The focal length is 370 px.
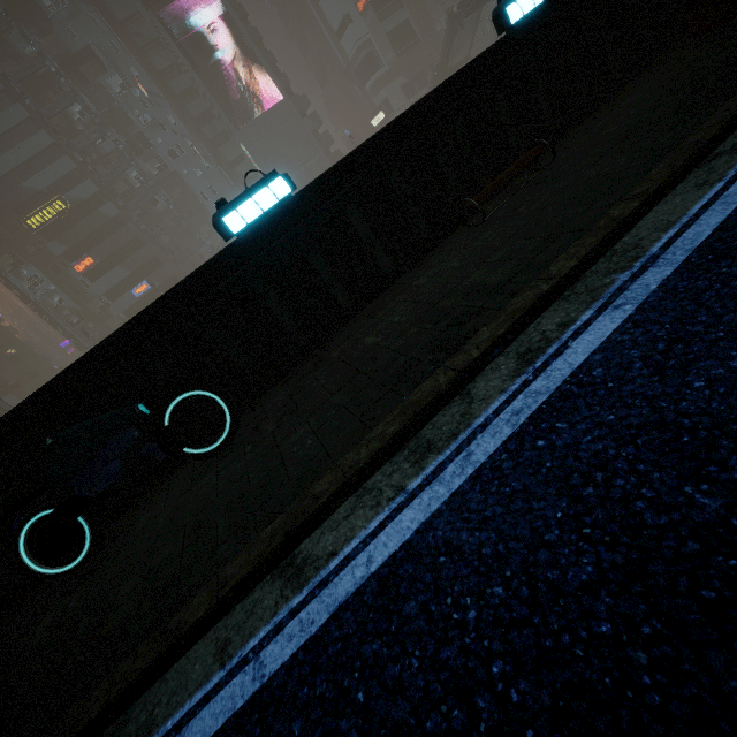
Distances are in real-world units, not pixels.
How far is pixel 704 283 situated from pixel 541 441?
4.71 feet

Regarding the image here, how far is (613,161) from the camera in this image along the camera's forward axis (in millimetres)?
4617

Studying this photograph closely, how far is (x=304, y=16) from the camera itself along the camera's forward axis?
66562 millimetres

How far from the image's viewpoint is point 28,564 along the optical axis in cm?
444

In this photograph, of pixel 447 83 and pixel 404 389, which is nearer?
pixel 404 389

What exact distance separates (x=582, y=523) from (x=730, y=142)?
4027 mm

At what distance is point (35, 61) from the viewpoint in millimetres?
41094

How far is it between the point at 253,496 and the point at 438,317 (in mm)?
2691

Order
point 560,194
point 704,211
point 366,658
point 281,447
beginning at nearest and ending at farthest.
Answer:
1. point 366,658
2. point 704,211
3. point 281,447
4. point 560,194

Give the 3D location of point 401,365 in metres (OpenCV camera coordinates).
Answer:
(0.34, -0.03, 3.80)

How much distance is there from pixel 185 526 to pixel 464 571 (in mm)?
3280

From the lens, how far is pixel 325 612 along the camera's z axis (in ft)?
6.78

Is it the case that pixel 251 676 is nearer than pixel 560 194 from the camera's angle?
Yes

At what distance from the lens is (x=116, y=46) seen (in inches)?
1767

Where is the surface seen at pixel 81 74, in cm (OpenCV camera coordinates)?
(-3528, -3613, 4525)

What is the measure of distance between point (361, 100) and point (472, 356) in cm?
8555

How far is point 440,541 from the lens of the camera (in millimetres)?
1976

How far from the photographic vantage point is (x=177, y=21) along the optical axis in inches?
2203

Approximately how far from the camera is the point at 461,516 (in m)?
2.02

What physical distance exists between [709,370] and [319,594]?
7.90 feet

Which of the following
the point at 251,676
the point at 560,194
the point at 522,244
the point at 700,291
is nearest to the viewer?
the point at 251,676

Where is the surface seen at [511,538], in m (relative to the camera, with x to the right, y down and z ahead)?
(0.69, 0.81, 1.76)

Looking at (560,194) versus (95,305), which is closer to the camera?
(560,194)
